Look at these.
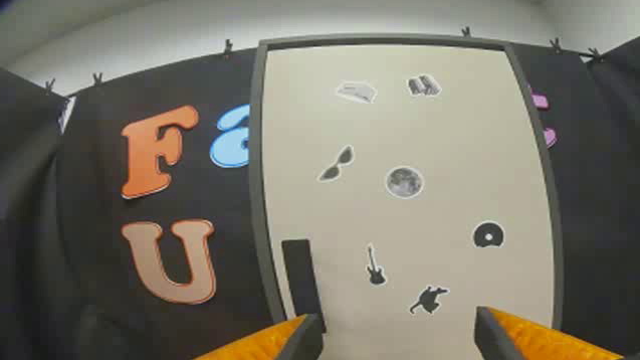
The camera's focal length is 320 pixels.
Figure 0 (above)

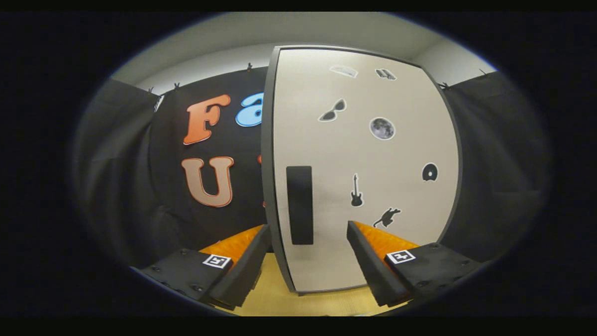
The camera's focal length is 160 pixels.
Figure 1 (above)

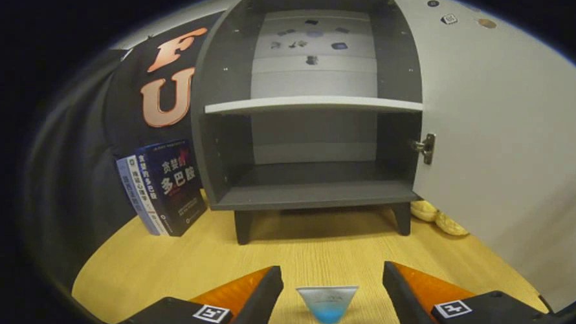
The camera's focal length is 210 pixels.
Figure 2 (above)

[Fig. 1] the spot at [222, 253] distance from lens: 3.3 inches
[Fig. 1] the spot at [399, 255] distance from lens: 2.5 inches
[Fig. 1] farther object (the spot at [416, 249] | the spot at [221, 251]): the spot at [221, 251]
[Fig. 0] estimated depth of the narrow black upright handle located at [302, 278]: 12.4 inches
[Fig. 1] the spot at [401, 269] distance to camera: 2.0 inches
